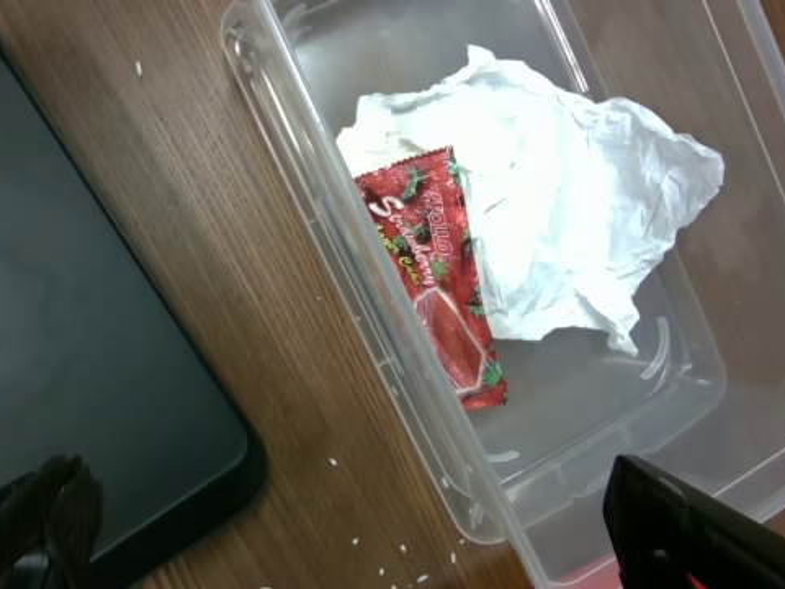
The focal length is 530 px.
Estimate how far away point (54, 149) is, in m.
0.266
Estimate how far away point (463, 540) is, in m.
0.301
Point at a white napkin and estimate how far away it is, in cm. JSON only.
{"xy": [589, 182], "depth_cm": 29.0}
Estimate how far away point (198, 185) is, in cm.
28.1
